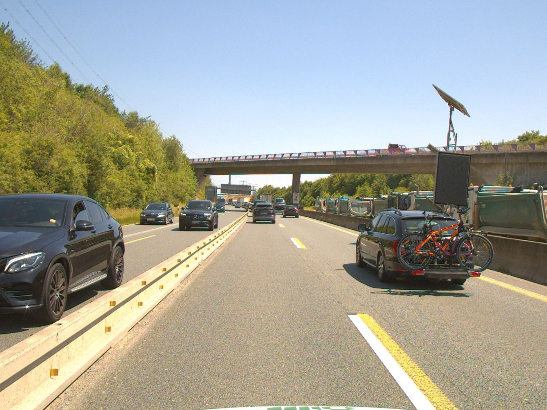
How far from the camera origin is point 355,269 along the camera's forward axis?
13.5m

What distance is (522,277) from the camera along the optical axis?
1229 centimetres

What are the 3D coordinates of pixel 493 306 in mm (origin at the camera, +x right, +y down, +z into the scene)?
(3447, 1513, 8610)

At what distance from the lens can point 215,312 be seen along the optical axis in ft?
25.8

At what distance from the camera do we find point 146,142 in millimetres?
70615

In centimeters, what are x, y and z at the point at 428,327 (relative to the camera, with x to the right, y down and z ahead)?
(199, 150, 705)

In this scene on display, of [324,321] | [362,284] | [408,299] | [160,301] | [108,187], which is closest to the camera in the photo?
[324,321]

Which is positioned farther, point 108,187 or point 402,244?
point 108,187

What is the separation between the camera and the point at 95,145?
42.3 meters

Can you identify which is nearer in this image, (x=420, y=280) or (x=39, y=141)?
(x=420, y=280)

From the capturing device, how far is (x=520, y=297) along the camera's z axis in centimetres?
949

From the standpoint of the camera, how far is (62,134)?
129ft

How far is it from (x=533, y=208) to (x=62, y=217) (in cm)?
1593

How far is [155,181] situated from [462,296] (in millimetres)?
52321

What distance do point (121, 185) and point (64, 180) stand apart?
41.4 feet

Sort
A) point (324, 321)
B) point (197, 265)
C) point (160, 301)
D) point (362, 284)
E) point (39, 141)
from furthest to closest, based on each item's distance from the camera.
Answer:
point (39, 141) > point (197, 265) > point (362, 284) > point (160, 301) > point (324, 321)

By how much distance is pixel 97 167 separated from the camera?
1664 inches

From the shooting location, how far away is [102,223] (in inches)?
353

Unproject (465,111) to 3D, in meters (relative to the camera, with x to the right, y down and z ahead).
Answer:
(8.28, -3.84, 23.64)

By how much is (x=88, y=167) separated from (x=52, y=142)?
11.0 metres

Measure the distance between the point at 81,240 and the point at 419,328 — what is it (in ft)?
15.9

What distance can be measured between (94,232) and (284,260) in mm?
7268

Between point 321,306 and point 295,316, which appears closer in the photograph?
point 295,316
